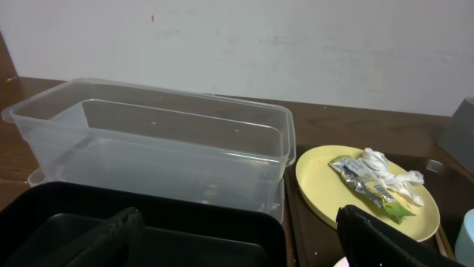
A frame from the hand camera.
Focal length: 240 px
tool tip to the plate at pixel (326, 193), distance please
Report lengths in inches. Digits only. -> 10.9
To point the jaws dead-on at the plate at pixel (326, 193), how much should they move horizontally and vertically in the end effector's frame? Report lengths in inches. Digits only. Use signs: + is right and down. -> (4.9, 6.0)
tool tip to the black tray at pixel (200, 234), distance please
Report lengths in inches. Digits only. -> 7.6
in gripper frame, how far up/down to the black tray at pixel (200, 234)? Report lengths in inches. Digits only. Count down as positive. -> 5.8
